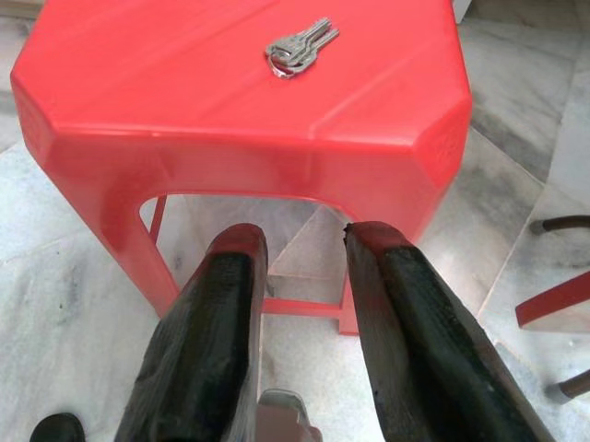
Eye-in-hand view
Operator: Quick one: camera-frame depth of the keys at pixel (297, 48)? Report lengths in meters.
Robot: Depth: 0.210 meters.
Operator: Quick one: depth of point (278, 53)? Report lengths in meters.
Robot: Estimated at 0.209 meters.
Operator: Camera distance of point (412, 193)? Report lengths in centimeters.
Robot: 21.8 centimeters.
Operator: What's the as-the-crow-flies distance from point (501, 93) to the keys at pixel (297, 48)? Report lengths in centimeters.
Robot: 78.7 centimeters or so.
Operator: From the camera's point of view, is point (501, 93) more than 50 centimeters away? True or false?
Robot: True.
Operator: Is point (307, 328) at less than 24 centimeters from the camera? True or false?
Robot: False.
